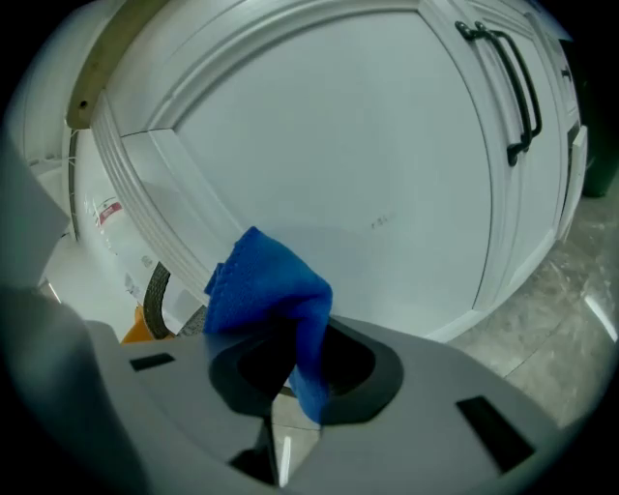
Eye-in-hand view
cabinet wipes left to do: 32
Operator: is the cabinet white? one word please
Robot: yes
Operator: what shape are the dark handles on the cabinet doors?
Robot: they're long, slim bars that curve outward in a bow.
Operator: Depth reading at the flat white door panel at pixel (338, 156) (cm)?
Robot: About 7.7cm.
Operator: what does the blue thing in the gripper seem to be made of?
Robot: soft fabric
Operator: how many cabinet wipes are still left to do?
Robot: 32 wipes
